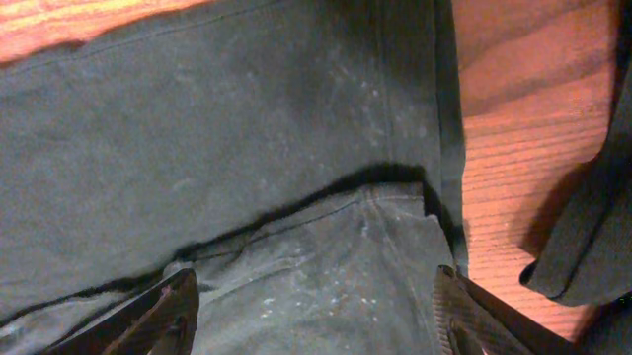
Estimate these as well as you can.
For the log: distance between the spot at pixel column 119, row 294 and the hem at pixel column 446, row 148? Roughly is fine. 8 inches
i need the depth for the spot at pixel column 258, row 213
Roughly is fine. 7 inches
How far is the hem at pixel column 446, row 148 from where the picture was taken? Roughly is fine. 6 inches
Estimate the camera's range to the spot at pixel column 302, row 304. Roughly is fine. 7 inches
